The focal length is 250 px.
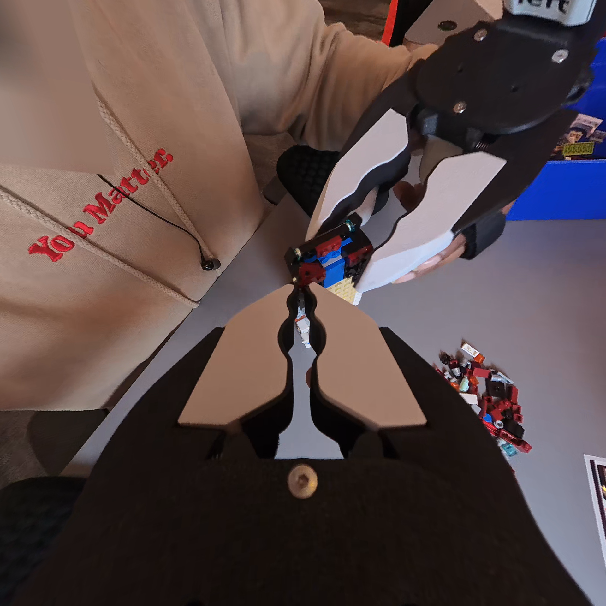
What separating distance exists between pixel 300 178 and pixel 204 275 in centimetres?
20.6

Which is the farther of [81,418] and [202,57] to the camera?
[81,418]

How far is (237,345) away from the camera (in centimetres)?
8.7

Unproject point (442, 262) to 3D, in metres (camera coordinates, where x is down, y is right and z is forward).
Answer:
(-0.029, 0.098, 0.179)

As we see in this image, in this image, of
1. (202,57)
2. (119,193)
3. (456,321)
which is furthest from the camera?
(456,321)

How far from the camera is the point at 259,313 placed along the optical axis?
0.10m

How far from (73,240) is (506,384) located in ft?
1.38

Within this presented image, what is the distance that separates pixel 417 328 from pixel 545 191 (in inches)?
8.35

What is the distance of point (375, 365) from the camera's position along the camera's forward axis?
0.08 m

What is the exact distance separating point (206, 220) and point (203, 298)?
10.3cm

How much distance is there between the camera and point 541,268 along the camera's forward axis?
1.043 feet

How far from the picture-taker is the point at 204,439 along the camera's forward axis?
0.198 feet

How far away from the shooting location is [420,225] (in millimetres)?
131

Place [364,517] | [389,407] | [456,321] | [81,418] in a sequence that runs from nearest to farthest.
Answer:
[364,517]
[389,407]
[456,321]
[81,418]

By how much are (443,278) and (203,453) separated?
34.0cm

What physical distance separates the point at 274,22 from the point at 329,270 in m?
0.31

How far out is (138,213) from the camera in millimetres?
232

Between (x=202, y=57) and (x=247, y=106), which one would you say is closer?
(x=202, y=57)

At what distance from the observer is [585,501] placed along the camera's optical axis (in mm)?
229

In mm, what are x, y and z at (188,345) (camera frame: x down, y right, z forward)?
(53, -144, 318)

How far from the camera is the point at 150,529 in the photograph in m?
0.04

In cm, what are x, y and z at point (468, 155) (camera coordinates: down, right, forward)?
(-7.4, 8.4, 12.8)
